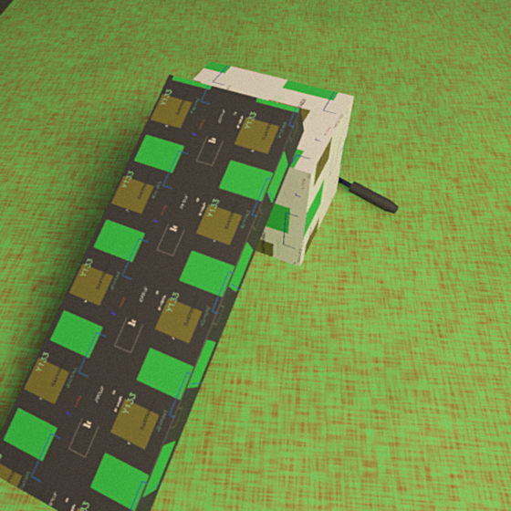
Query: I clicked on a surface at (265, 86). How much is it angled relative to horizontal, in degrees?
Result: 0 deg
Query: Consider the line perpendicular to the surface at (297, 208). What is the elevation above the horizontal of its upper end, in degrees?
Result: 0 deg
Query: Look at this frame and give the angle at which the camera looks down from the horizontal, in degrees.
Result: 52 deg
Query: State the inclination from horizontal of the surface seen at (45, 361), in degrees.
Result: 25 deg
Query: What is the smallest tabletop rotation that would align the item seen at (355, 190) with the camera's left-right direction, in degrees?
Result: 40 deg
